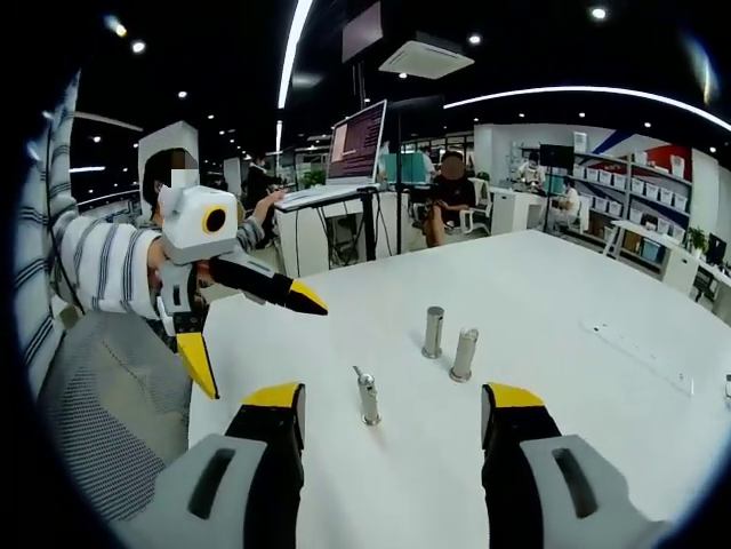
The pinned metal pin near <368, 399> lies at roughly 19 centimetres from the camera.
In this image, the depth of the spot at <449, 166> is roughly 214 centimetres.
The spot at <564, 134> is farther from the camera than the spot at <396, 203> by 135 centimetres.
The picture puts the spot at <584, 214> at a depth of 284 centimetres.
